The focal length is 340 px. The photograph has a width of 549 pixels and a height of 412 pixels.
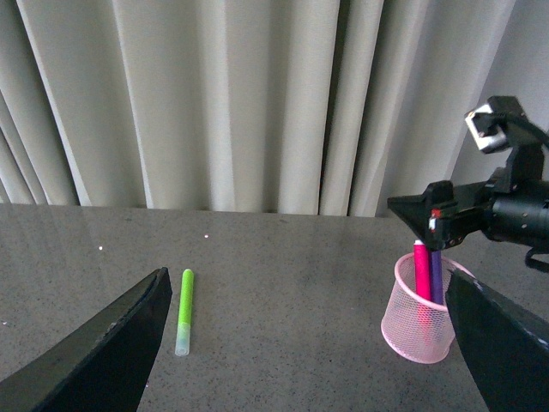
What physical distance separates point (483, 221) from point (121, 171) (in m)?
0.601

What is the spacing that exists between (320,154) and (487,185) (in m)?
0.337

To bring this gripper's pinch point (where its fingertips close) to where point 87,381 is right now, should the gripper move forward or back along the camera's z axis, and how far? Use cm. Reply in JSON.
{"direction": "back", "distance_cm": 3.9}

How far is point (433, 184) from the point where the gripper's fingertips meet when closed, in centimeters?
25.2

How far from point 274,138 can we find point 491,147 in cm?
38.7

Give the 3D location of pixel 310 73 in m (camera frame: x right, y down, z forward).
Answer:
(0.055, -0.208, 0.517)

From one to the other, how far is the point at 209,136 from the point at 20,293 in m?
0.365

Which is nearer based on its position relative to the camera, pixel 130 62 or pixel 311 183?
pixel 130 62

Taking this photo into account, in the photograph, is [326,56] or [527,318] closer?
[527,318]

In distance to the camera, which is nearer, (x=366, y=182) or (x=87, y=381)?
(x=87, y=381)

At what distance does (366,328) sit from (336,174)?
286 millimetres

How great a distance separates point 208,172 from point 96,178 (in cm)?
20.5

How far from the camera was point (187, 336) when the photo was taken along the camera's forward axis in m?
0.402

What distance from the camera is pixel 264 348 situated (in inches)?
15.84

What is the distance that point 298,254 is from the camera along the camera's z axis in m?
0.561

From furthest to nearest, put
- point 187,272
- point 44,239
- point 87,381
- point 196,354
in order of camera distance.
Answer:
point 44,239
point 187,272
point 196,354
point 87,381

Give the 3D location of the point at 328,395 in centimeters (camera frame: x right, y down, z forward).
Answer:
(5.6, 19.3, 35.6)

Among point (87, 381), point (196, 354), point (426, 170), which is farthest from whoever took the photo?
point (426, 170)

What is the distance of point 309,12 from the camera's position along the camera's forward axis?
1.560 feet

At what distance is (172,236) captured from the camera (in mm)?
586

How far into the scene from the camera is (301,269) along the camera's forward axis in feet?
1.730

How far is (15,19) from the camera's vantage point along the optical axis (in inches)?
19.12

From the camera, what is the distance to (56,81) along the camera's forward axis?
513 millimetres

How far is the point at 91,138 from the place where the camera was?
0.586m

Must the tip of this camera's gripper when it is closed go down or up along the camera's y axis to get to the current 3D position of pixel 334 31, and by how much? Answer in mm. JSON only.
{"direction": "up", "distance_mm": 278}

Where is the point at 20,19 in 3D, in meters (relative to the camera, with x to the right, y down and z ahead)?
(-0.366, -0.275, 0.489)

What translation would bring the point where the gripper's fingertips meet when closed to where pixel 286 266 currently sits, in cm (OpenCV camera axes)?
(1.0, 6.5, 43.2)
